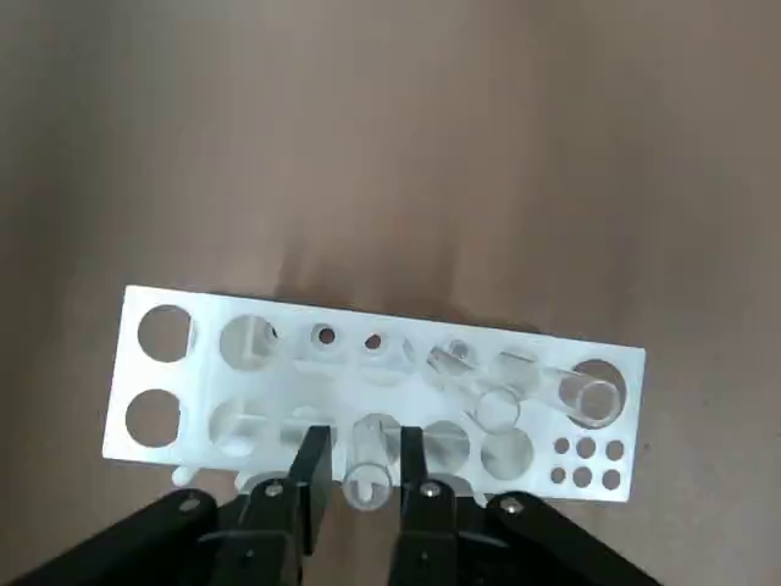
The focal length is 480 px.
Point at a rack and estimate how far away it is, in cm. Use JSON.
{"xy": [160, 376], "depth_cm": 18.7}
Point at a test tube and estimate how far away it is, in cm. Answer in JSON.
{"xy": [365, 476], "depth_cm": 16.6}
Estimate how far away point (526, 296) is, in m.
0.296
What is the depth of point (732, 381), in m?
0.308
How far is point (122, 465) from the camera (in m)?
0.271
